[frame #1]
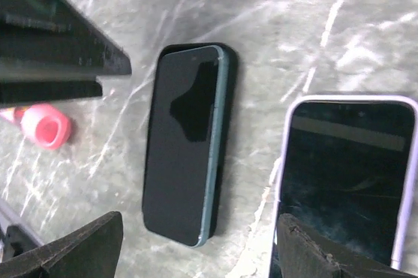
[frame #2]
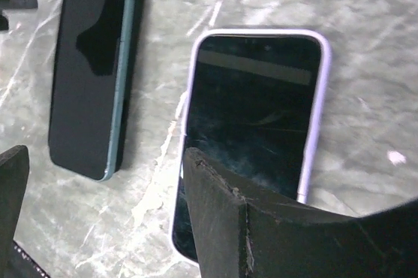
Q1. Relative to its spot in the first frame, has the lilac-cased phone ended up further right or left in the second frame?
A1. left

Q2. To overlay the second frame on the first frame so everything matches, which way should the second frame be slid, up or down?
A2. down

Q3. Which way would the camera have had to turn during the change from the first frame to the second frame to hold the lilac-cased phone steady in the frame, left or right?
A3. left

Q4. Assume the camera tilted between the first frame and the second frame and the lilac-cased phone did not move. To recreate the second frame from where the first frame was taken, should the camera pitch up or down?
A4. down

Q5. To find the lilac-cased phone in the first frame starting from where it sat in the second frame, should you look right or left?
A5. right

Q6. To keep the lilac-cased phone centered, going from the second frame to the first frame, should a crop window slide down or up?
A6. down

